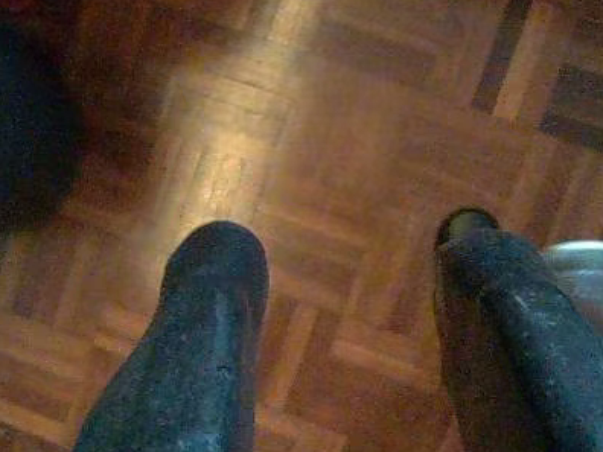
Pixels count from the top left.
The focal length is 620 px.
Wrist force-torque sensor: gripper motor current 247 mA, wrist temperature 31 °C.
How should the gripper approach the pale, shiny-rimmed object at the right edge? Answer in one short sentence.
Move the camera to see all of it first, then grip it gently.
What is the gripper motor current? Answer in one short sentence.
The gripper motor current is 247 mA.
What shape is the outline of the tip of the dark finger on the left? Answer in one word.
Rounded
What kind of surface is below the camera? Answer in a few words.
A brown wooden parquet floor
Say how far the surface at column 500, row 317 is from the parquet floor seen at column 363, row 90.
591 millimeters.
